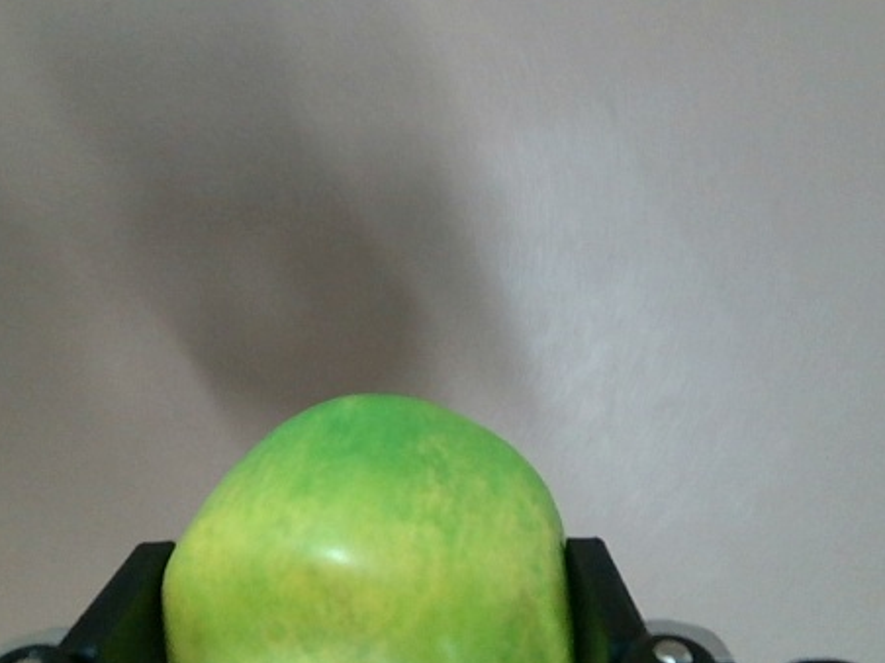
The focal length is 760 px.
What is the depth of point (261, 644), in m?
0.119
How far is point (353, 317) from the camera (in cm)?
26.5
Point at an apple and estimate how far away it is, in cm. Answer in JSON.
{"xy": [367, 601], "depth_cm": 11.8}
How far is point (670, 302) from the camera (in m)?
0.259
